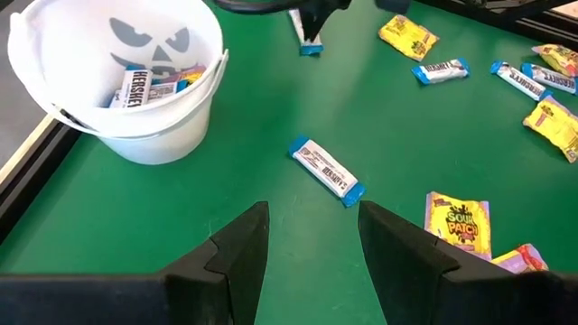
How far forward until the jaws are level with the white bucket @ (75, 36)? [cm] Estimated 18.1 centimeters.
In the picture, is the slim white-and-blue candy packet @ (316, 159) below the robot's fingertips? No.
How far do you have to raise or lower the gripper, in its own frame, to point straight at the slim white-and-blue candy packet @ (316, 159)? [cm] Go 5.0 centimeters down.
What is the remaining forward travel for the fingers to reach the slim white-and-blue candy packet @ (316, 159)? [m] Roughly 0.212 meters.
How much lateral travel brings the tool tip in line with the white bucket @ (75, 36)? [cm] 20.1 centimeters to the left, more or less.
